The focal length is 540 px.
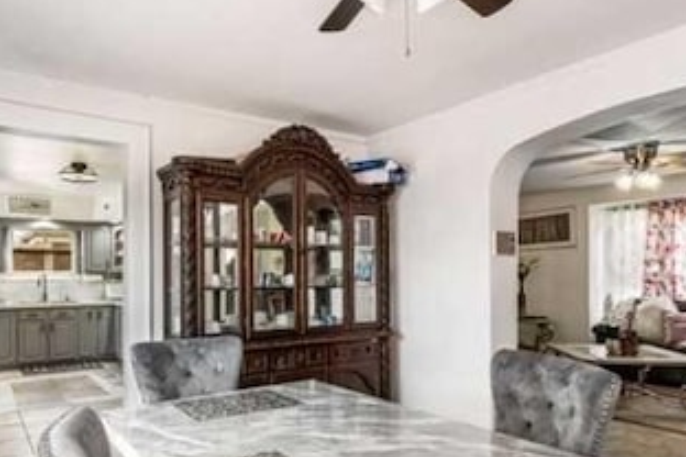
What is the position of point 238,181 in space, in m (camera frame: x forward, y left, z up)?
(3.22, 0.64, 0.27)

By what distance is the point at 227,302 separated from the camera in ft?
10.7

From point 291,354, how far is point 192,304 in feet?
2.42

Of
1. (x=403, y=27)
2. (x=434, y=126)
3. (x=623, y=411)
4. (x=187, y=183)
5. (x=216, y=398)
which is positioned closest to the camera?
(x=216, y=398)

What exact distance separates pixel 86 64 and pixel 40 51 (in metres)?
0.23

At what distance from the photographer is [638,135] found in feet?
15.2

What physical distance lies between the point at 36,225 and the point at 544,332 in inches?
274

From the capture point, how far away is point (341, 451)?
1408mm

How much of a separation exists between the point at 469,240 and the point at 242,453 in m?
2.43

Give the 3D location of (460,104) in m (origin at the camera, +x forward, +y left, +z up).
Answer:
(3.63, -0.73, 0.77)

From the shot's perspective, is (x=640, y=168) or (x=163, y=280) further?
(x=640, y=168)

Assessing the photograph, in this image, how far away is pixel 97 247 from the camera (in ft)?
24.4

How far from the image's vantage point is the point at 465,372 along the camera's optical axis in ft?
11.3

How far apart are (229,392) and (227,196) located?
132 cm

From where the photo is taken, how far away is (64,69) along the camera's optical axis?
2.81 m

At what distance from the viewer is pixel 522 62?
2.98 meters

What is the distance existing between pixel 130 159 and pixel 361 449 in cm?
243

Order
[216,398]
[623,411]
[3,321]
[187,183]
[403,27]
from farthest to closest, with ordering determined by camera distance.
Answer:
1. [3,321]
2. [623,411]
3. [187,183]
4. [403,27]
5. [216,398]

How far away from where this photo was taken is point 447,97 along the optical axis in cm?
351

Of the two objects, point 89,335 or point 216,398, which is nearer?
point 216,398

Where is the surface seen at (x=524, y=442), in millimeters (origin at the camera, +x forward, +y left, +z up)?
(1500, -495, -603)

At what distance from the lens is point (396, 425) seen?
5.44 ft

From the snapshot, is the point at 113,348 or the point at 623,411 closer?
the point at 623,411
